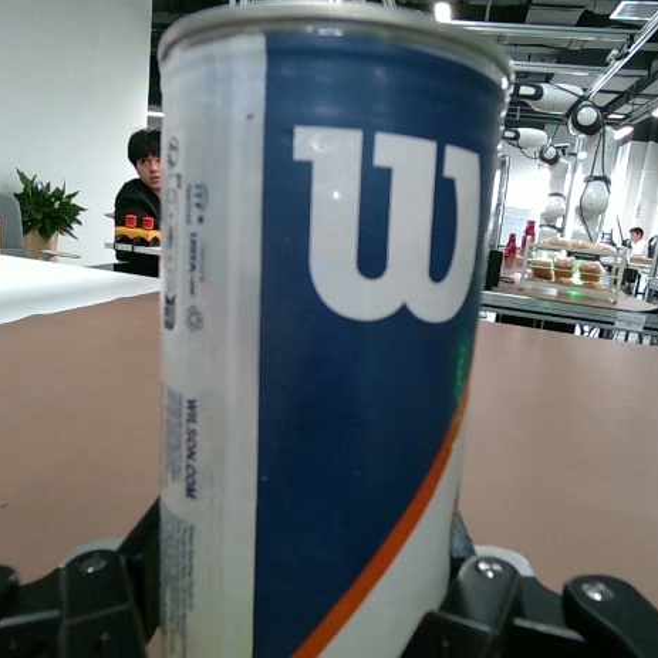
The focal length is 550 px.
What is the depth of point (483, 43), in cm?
8.3
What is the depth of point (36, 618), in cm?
10.3
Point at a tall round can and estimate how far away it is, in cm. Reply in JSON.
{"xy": [330, 135], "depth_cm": 7.6}
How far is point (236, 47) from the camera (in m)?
0.076
